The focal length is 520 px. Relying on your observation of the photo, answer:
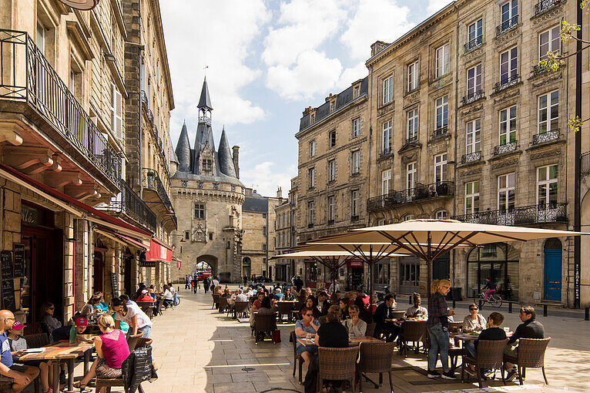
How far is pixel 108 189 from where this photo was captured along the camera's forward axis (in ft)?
40.3

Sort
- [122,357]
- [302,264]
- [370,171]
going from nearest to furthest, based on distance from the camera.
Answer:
[122,357] → [370,171] → [302,264]

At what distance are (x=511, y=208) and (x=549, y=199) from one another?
2.24 m

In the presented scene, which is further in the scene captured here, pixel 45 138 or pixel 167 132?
pixel 167 132

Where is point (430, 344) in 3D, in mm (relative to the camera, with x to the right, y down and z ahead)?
(2206, 2382, 8365)

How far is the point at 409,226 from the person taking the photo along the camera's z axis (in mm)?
8686

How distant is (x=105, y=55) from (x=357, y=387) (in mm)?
13167

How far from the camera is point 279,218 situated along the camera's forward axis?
61.3 meters

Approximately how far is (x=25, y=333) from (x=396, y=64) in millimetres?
30237

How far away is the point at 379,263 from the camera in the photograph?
118ft

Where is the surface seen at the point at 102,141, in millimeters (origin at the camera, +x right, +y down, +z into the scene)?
(-4871, -1403, 13209)

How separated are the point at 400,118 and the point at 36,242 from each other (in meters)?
27.3

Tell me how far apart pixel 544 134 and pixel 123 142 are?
61.2 ft

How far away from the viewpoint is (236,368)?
9.22 metres

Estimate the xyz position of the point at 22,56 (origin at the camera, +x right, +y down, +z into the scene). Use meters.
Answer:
(-4.66, -2.40, 8.95)

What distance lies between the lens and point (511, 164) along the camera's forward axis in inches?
997

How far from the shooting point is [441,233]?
9.91 meters

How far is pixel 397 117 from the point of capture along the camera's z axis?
34.9 metres

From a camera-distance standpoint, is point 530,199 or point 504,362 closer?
point 504,362

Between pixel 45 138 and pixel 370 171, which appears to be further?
pixel 370 171

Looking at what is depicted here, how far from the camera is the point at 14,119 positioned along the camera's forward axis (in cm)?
654

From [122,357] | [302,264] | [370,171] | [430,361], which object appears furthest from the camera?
[302,264]

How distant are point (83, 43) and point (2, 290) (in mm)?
6873
